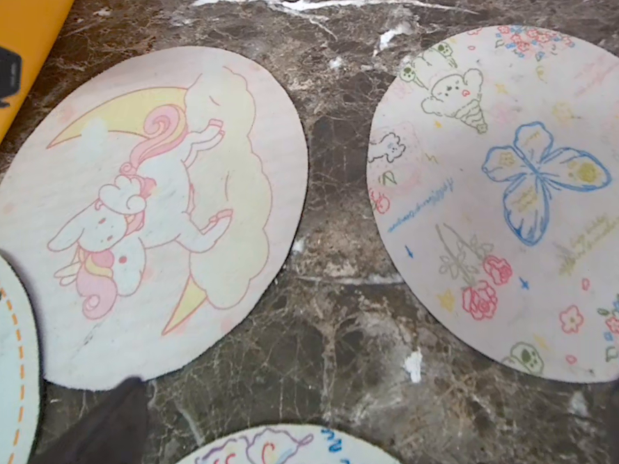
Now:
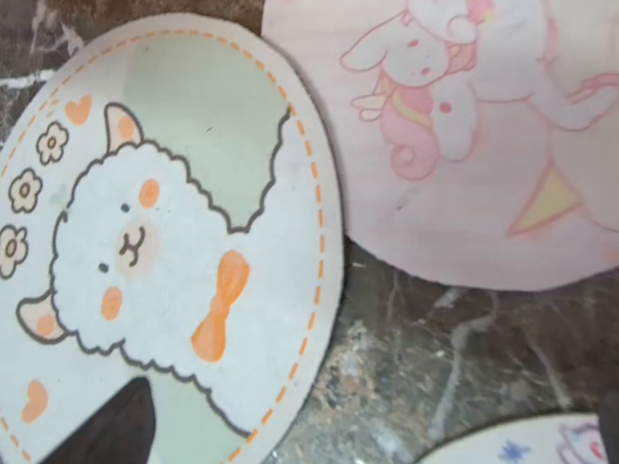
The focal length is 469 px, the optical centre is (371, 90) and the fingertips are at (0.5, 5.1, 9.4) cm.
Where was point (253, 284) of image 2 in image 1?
out of view
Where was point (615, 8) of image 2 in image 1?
[227, 170]
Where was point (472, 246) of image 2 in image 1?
[138, 351]
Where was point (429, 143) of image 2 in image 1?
[110, 287]
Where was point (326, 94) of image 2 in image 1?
[34, 273]
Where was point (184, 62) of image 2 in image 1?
out of view
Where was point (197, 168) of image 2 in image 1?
out of view
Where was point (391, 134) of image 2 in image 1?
[83, 289]
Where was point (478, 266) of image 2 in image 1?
[143, 365]
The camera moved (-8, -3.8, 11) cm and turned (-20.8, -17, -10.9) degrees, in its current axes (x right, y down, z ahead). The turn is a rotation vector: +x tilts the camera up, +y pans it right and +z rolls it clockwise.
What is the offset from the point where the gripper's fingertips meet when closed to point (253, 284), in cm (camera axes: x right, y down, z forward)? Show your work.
In image 1: out of view, so can't triangulate
Depth by eye ≈ 17.2 cm
Right of the camera ≈ -4.3 cm
Down from the camera ≈ 6.6 cm
Offset = (right, down, depth) − fingertips = (-4.3, 6.6, 17.2) − (0.5, 5.1, 9.4) = (-4.8, 1.5, 7.8) cm
Would closing now pinch that exact spot? no
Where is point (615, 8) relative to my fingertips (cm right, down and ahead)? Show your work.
In image 1: (227, 170)
Lens distortion: small
Without the rotation = (227, 170) rotated by (20.8, 17, 10.9) degrees = (374, -17)
Disparity in x = 374 − 615 = -241 px
Pixels from centre = 374 − 371 = 3 px
Depth = (focal length × move right − pixels from centre × move ahead) ÷ disparity = (469 × (-8) − 3 × 11) ÷ (-241) = (-3752 − 33) ÷ (-241) = -3785 ÷ (-241) = 15.7 cm
Right of the camera = (x − centre x) × depth ÷ focal length = (615 − 371) × 15.7 ÷ 469 = 8.2 cm
Down from the camera = (y − centre y) × depth ÷ focal length = (8 − 90) × 15.7 ÷ 469 = -2.7 cm
Offset = (right, down, depth) − fingertips = (8.2, -2.7, 15.7) − (0.5, 5.1, 9.4) = (7.7, -7.8, 6.3) cm
Would closing now pinch that exact spot? no
